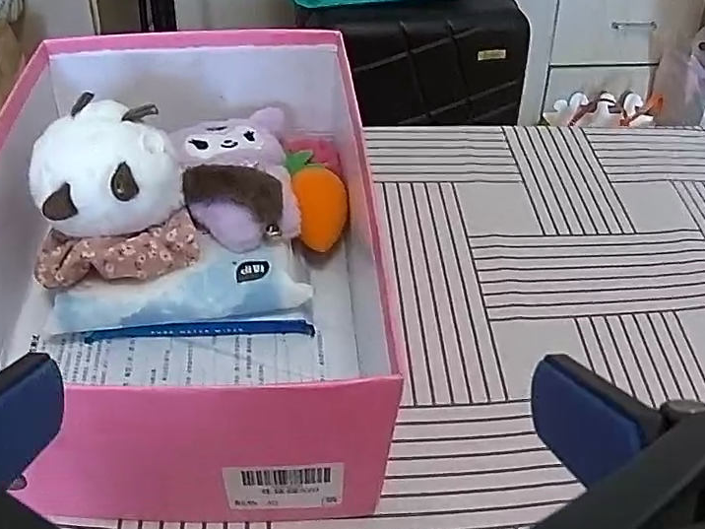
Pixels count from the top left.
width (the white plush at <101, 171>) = 0.081 m
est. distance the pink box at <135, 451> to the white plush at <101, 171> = 0.150 m
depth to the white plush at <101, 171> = 0.367 m
